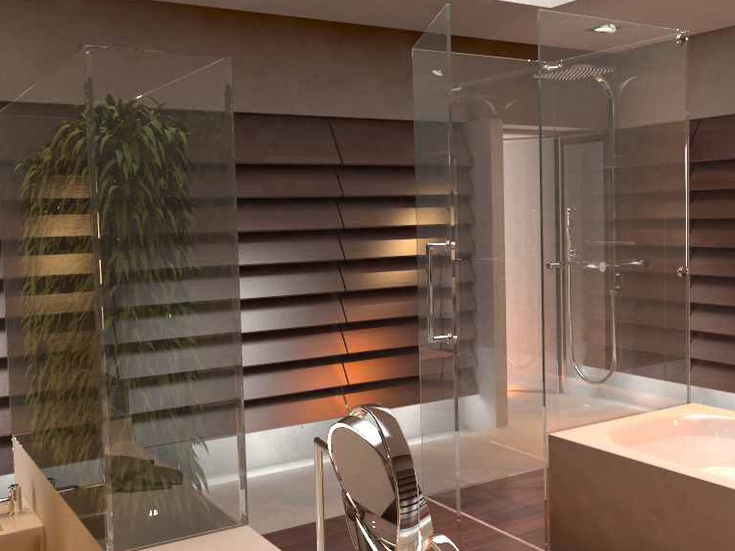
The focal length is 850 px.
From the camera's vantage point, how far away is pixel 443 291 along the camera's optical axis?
3500 mm

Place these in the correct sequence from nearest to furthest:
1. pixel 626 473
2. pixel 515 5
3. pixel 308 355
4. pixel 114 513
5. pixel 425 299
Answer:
1. pixel 114 513
2. pixel 626 473
3. pixel 425 299
4. pixel 515 5
5. pixel 308 355

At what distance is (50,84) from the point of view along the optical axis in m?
2.32

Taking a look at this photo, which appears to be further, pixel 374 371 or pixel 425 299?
pixel 374 371

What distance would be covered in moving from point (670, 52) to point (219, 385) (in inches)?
104

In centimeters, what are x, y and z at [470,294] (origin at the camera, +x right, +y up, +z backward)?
(53, -10, -433)

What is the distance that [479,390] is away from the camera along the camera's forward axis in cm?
439

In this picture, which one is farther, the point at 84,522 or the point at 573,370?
the point at 573,370

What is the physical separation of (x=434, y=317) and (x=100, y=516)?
1917mm

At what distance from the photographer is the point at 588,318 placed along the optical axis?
354cm

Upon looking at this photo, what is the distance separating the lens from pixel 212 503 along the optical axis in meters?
2.18

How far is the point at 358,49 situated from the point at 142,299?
3.45 m

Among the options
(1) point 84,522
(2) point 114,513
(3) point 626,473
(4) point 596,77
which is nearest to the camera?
(2) point 114,513

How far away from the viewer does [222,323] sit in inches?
85.6

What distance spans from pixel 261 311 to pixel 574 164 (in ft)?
7.07

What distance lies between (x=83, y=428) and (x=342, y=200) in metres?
3.14

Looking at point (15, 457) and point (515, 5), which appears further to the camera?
point (515, 5)

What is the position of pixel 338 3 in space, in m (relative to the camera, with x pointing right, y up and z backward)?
(-0.15, 1.41, -4.40)

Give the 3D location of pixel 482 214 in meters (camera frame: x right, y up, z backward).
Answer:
(0.59, 0.31, -4.35)

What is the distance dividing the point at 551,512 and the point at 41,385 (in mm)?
2012

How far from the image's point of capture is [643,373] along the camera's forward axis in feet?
12.2

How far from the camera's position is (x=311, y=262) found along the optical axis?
5.01 m

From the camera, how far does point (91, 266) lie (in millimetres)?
2037
